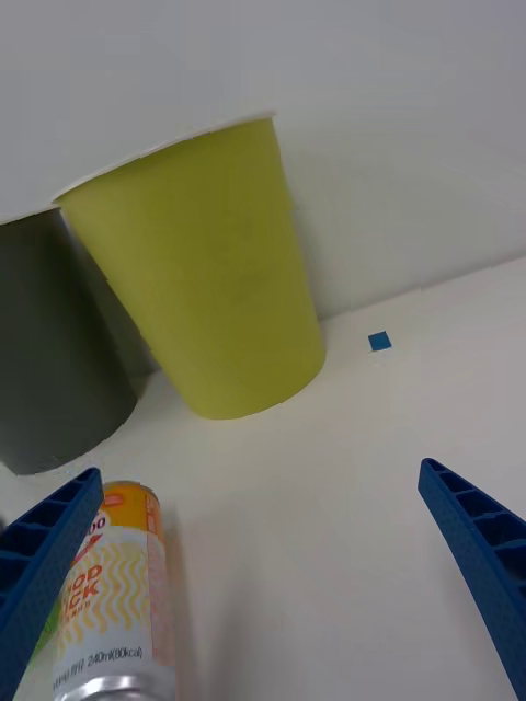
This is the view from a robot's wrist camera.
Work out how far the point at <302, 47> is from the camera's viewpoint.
41.9 centimetres
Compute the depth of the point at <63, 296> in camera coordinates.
41.3 centimetres
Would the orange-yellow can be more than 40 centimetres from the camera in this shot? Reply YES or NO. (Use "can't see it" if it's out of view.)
NO
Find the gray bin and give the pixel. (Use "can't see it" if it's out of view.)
<49, 345>
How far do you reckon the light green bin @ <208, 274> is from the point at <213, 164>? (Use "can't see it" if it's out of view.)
7.9 centimetres
